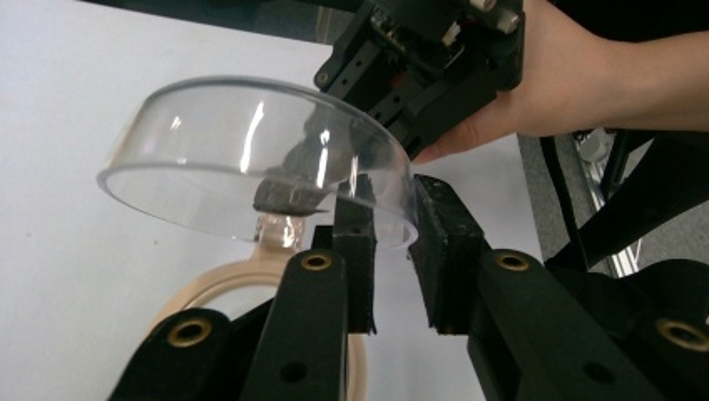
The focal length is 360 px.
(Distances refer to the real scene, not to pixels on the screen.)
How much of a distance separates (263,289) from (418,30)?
0.172 m

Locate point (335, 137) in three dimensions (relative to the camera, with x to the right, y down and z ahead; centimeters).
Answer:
(-0.4, -1.5, 8.4)

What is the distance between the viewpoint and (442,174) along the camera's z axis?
299 millimetres

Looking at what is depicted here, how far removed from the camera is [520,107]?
0.576ft

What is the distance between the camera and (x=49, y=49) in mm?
287

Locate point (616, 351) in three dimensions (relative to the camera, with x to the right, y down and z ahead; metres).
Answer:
(0.037, 0.021, 0.051)

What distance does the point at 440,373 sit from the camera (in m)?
0.225

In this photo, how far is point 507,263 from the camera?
0.073 metres

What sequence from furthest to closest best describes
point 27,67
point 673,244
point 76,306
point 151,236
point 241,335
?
point 673,244, point 27,67, point 151,236, point 76,306, point 241,335

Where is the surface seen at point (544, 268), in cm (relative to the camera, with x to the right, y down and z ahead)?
(3.7, 1.3, 7.0)

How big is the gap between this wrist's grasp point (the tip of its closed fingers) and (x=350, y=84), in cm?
8.5

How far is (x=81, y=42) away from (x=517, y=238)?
386mm

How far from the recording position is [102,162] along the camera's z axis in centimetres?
25.0

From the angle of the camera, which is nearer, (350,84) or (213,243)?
(350,84)

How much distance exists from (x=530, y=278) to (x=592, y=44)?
0.162 metres

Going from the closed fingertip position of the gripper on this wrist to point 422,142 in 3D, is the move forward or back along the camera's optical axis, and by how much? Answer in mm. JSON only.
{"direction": "forward", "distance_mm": 43}

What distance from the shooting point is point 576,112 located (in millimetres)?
184

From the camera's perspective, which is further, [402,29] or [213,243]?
[213,243]

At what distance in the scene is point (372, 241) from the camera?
0.262ft

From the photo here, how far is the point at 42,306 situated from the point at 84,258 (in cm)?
3.2

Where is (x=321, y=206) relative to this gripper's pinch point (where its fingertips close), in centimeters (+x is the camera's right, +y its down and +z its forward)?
(-2.6, 0.1, 6.6)

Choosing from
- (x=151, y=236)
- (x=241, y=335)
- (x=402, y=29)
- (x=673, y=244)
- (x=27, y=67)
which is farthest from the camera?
(x=673, y=244)

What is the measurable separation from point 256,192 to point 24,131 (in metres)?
0.206

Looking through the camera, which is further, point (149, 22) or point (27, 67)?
point (149, 22)

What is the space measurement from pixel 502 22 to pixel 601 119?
98 mm

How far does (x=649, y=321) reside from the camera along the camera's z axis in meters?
0.060

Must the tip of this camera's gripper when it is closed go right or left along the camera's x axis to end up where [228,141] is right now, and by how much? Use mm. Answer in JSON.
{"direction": "left", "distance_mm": 37}
